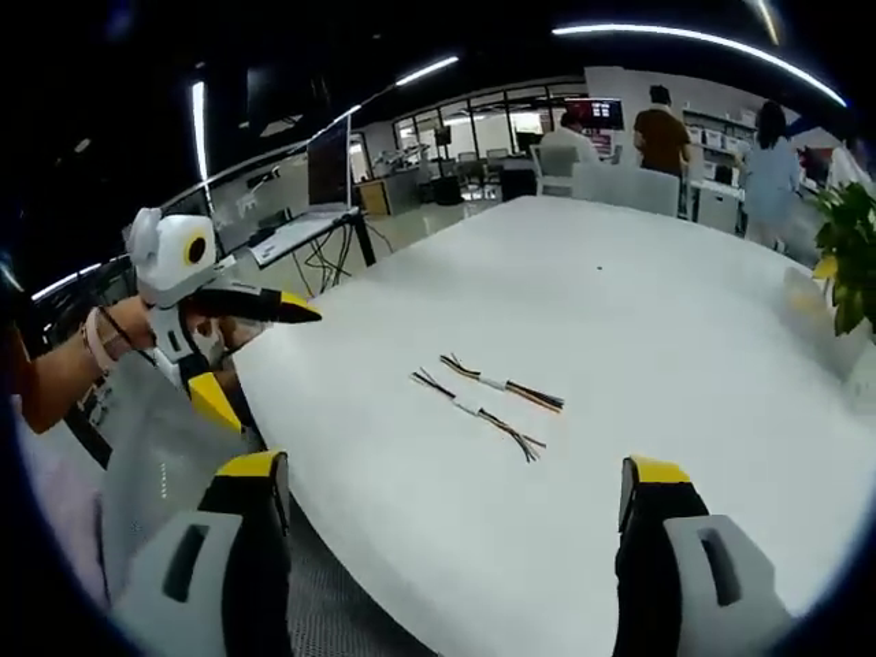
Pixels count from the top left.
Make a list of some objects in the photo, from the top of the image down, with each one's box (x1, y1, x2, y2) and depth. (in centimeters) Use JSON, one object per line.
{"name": "black computer monitor", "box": [307, 118, 350, 207], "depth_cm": 64.8}
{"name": "black computer monitor", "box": [435, 126, 452, 146], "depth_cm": 393.0}
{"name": "black office chair", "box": [486, 148, 509, 185], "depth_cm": 449.1}
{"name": "black office chair", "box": [456, 152, 486, 192], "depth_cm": 466.9}
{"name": "white desk", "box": [235, 197, 876, 657], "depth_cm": 28.9}
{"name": "white desk", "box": [250, 214, 342, 267], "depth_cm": 61.9}
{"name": "multicolored wire bundle", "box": [441, 353, 564, 413], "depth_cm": 28.4}
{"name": "multicolored wire bundle", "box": [411, 368, 546, 463], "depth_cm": 25.2}

